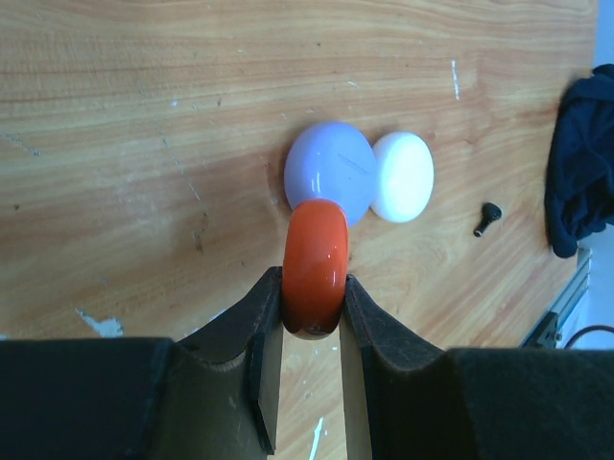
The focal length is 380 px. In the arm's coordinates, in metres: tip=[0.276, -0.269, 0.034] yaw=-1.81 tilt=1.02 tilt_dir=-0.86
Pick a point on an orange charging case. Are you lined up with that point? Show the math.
Orange charging case: pixel (315, 264)
Going straight down, the gripper lands at: (271, 269)
Gap right in the image ≈ -0.024 m, ignoring height (the point only appears right of the landing spot because of the viewpoint)
Gap up in the image ≈ 0.014 m
Image right, in the arm's axes = (cos(yaw), sin(yaw)) = (cos(-1.81), sin(-1.81)) = (-0.237, -0.972)
Image up, in the arm's axes = (-sin(yaw), cos(yaw)) = (0.972, -0.237)
Move = gap right * image right + gap up * image up = -0.024 * (-0.237, -0.972) + 0.014 * (0.972, -0.237) = (0.019, 0.020) m
New position = tip + move = (0.276, -0.269) + (0.019, 0.020) = (0.295, -0.249) m
Length of the move = sqrt(0.019^2 + 0.020^2) = 0.028 m
Lined up (within 0.02 m)? 0.028 >= 0.02, so no
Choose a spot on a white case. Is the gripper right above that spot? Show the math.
White case: pixel (403, 178)
Going straight down, the gripper lands at: (271, 269)
Gap right in the image ≈ 0.069 m
Gap up in the image ≈ 0.043 m
Image right, in the arm's axes = (cos(yaw), sin(yaw)) = (cos(-1.81), sin(-1.81)) = (-0.237, -0.972)
Image up, in the arm's axes = (-sin(yaw), cos(yaw)) = (0.972, -0.237)
Move = gap right * image right + gap up * image up = 0.069 * (-0.237, -0.972) + 0.043 * (0.972, -0.237) = (0.025, -0.077) m
New position = tip + move = (0.276, -0.269) + (0.025, -0.077) = (0.301, -0.346) m
Length of the move = sqrt(0.025^2 + (-0.077)^2) = 0.081 m
Lined up (within 0.02 m)? 0.081 >= 0.02, so no
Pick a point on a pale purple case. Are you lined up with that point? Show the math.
Pale purple case: pixel (330, 172)
Going straight down, the gripper lands at: (271, 269)
Gap right in the image ≈ 0.014 m
Gap up in the image ≈ 0.043 m
Image right, in the arm's axes = (cos(yaw), sin(yaw)) = (cos(-1.81), sin(-1.81)) = (-0.237, -0.972)
Image up, in the arm's axes = (-sin(yaw), cos(yaw)) = (0.972, -0.237)
Move = gap right * image right + gap up * image up = 0.014 * (-0.237, -0.972) + 0.043 * (0.972, -0.237) = (0.038, -0.024) m
New position = tip + move = (0.276, -0.269) + (0.038, -0.024) = (0.314, -0.293) m
Length of the move = sqrt(0.038^2 + (-0.024)^2) = 0.045 m
Lined up (within 0.02 m)? 0.045 >= 0.02, so no
